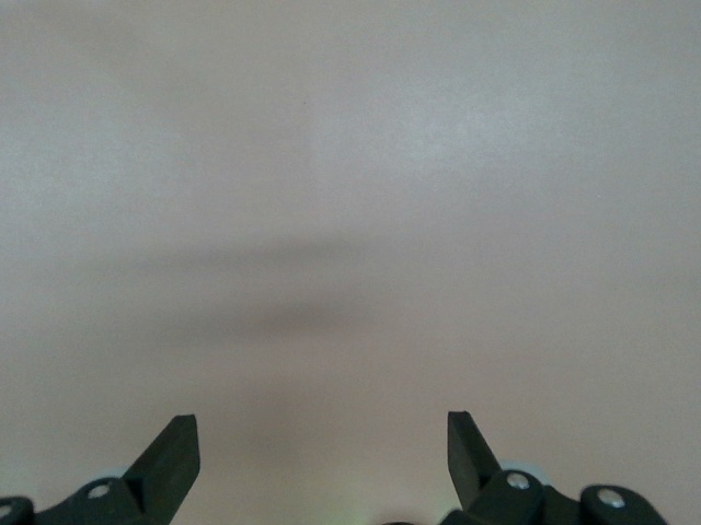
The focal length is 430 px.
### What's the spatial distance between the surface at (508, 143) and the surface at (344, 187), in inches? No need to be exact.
9

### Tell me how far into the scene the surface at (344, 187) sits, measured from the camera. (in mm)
596

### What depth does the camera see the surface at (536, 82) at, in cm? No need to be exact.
56

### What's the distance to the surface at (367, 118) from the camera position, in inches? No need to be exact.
23

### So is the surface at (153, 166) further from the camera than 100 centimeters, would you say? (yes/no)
No.

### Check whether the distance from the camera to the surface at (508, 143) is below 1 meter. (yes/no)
Yes.

